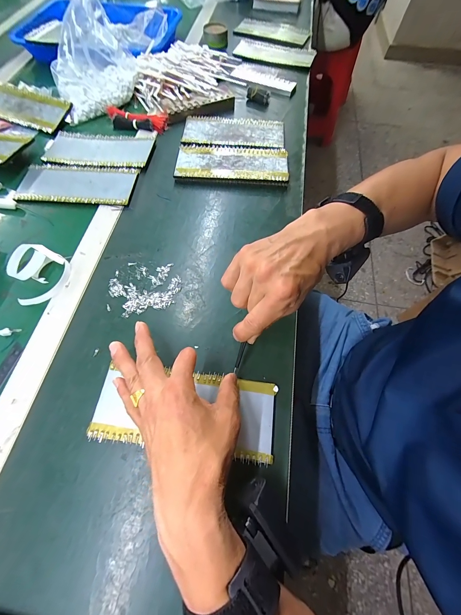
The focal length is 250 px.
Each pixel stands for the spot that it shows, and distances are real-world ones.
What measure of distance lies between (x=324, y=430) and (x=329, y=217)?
1.121 feet

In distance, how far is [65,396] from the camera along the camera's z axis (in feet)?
0.964

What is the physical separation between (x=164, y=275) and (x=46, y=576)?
0.329m

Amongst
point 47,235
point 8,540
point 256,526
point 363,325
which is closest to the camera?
point 256,526

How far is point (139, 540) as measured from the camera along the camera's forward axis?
0.238 m

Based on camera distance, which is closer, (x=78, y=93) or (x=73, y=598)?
(x=73, y=598)

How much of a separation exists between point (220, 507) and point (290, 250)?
8.73 inches

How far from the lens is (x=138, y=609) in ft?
0.721

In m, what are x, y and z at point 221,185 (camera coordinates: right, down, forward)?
(-0.016, -0.214, 0.433)

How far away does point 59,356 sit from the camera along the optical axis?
0.312 meters

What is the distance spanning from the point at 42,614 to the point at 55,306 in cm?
30.5

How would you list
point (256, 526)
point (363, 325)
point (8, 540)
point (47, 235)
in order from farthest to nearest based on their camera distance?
point (363, 325) → point (47, 235) → point (8, 540) → point (256, 526)

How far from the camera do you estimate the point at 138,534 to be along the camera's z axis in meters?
0.240

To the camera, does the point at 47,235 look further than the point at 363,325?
No

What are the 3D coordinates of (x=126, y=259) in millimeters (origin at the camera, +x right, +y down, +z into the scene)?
(-157, -72, 373)

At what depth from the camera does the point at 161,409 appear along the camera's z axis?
21.0 centimetres

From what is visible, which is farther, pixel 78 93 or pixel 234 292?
pixel 78 93

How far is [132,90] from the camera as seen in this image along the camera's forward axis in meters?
0.531

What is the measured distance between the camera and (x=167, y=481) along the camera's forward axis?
0.607ft

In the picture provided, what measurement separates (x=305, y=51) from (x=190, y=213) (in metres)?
0.576

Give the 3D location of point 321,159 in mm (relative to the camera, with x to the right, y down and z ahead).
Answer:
(583, -949, 1581)

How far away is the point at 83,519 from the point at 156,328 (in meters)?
0.205

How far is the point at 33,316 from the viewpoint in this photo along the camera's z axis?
0.333m
